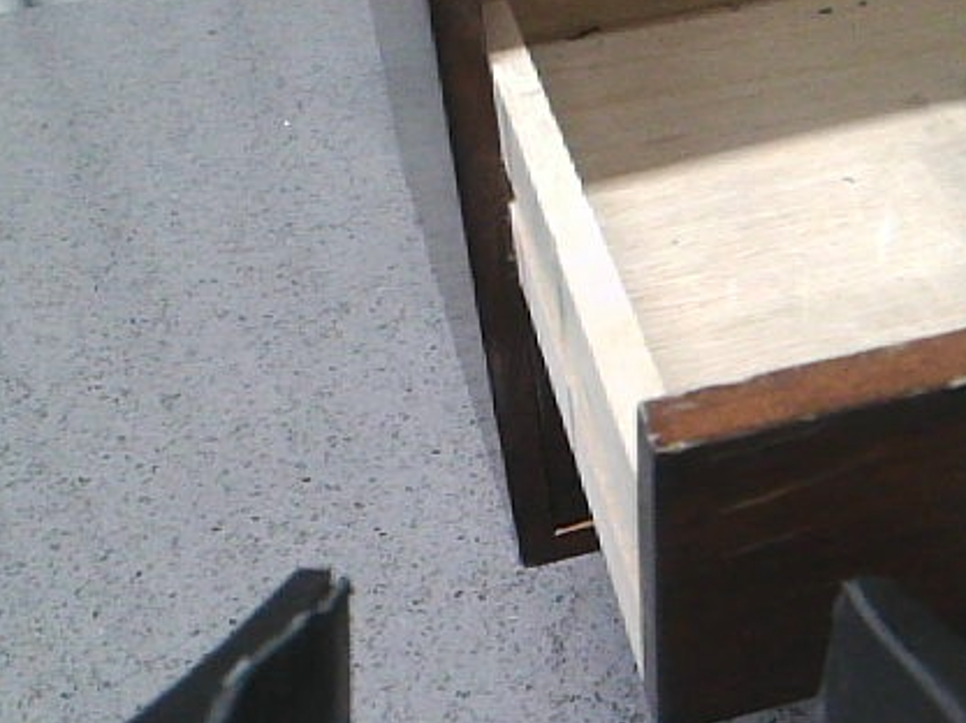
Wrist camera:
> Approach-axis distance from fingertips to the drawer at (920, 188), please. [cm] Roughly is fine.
Approximately 19 centimetres.
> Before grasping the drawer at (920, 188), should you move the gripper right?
Yes.
